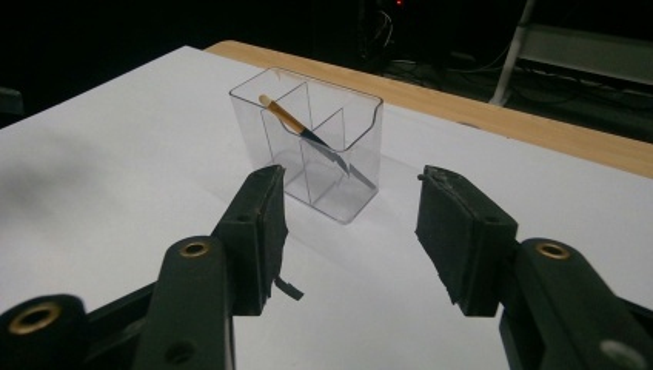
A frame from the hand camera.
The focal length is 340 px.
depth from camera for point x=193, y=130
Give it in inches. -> 17.3
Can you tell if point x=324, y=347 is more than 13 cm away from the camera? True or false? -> True
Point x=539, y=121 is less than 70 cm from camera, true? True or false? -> True
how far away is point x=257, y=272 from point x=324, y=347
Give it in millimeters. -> 181
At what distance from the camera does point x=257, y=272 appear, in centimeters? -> 7.8
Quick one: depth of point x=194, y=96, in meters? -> 0.506
